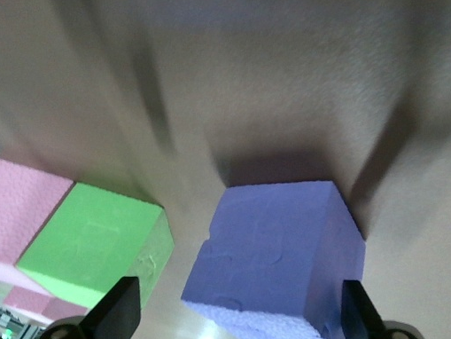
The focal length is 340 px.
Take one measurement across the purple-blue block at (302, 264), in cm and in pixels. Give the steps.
Physical size ≈ 7.8 cm
Opposite edges: (202, 244), (361, 276)
Size in pixels = √((361 - 202)² + (276 - 244)²) = 162 px
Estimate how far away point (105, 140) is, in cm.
17.5
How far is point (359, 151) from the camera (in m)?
0.13
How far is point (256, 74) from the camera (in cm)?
11.7
